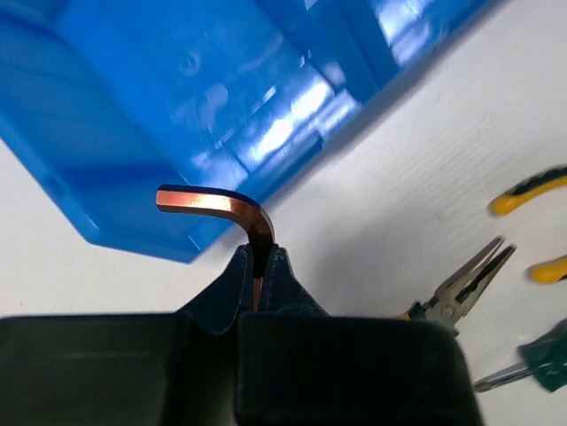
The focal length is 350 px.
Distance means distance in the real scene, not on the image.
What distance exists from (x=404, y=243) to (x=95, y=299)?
26.5 cm

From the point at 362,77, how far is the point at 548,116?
135 millimetres

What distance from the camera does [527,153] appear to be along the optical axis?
21.9 cm

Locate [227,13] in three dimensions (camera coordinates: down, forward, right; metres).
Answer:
(-0.141, 0.240, -0.035)

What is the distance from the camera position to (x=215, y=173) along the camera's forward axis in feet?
0.856

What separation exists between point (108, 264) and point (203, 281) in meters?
0.088

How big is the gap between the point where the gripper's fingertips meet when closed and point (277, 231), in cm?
11.2

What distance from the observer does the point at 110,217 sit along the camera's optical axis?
0.174 m

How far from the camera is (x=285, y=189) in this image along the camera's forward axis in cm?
25.5

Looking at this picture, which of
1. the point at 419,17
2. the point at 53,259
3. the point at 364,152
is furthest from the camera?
the point at 53,259

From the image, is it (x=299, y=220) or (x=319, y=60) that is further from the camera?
(x=299, y=220)

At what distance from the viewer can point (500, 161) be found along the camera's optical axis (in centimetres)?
22.3

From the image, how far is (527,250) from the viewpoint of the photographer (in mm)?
228

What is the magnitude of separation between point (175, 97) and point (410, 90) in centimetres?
16.6

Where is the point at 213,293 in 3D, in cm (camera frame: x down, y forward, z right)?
(2.0, 9.3, -1.7)

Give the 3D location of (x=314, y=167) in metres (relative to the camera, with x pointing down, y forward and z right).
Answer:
(-0.035, 0.248, 0.027)

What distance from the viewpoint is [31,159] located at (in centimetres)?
16.6

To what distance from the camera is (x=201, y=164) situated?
26.2cm

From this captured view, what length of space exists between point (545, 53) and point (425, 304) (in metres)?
0.174

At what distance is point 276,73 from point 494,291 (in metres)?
0.212

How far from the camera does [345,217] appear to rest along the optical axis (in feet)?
0.818

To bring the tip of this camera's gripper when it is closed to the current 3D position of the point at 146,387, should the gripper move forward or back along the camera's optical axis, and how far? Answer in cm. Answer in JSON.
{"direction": "back", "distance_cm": 11.4}

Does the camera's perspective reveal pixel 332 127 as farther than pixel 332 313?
No

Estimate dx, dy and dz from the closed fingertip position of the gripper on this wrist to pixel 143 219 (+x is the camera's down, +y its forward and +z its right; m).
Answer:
(-0.015, 0.045, -0.069)

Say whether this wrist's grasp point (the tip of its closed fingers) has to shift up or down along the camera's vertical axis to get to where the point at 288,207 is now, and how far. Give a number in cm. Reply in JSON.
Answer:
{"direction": "up", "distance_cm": 2.3}

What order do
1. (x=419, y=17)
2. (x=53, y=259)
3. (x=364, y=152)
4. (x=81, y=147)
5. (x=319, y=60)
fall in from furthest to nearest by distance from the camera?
1. (x=53, y=259)
2. (x=364, y=152)
3. (x=319, y=60)
4. (x=81, y=147)
5. (x=419, y=17)
